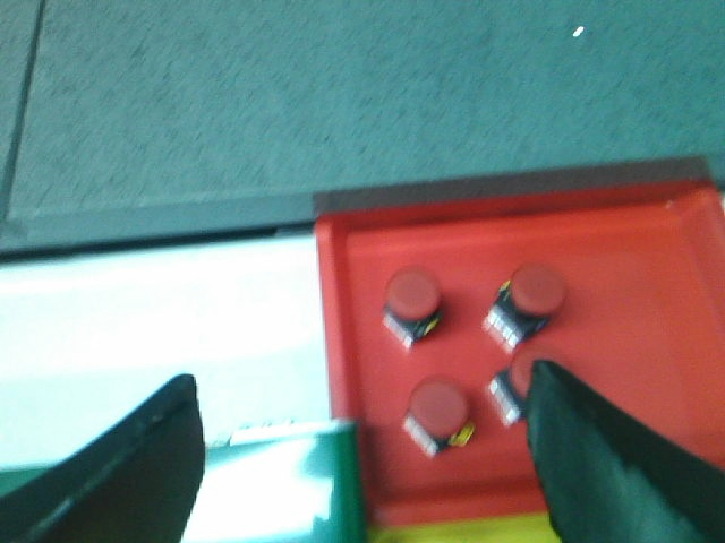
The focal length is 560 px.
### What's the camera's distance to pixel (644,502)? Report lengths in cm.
7.4 centimetres.

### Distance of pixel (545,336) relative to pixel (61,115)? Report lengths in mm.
410 millimetres.

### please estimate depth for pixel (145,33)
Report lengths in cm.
45.9 centimetres.

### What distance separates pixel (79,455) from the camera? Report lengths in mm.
84 millimetres.

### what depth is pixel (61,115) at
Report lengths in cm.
42.8 centimetres.

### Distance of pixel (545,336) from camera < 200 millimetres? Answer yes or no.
No.

